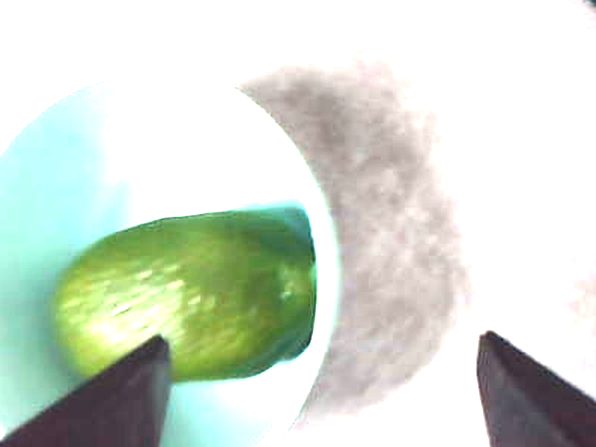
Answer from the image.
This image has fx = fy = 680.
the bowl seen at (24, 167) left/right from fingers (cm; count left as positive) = 9.0
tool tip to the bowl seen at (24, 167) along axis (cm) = 9.0
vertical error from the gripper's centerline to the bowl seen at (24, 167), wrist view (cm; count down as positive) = -0.5
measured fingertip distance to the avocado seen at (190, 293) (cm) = 6.9
